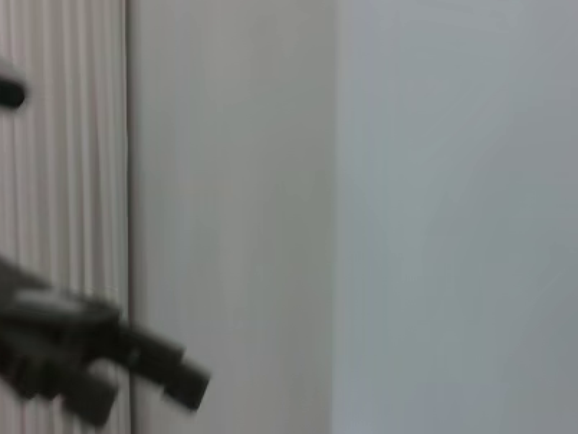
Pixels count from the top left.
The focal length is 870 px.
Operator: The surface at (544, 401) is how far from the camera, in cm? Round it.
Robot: About 62 centimeters
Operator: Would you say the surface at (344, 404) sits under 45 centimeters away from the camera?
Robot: No
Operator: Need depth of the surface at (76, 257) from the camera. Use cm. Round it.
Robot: About 165 centimeters
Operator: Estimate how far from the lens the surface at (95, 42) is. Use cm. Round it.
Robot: About 167 centimeters
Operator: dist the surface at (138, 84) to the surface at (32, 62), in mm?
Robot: About 206 millimeters
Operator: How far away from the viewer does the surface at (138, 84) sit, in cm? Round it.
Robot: About 169 centimeters
